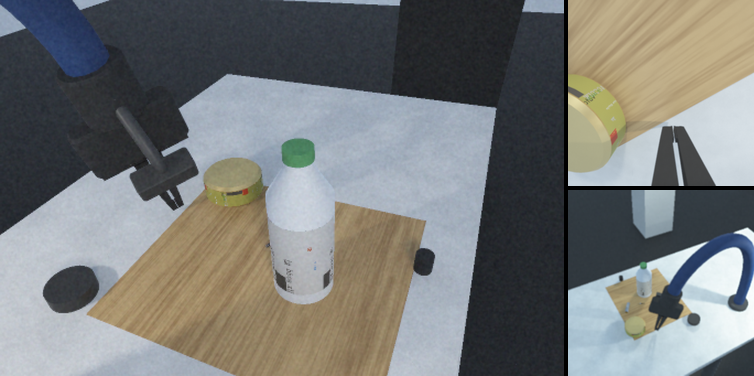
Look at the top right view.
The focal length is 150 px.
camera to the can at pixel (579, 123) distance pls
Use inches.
Around 4.2 inches
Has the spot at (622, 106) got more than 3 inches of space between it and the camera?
Yes
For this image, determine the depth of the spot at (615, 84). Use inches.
Around 5.1 inches
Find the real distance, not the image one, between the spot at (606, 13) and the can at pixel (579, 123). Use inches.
Around 3.1 inches
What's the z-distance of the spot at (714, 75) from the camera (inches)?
Around 4.2 inches
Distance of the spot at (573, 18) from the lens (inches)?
Around 4.4 inches
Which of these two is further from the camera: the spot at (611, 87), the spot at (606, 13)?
The spot at (611, 87)
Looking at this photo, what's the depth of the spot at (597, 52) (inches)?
Around 4.7 inches
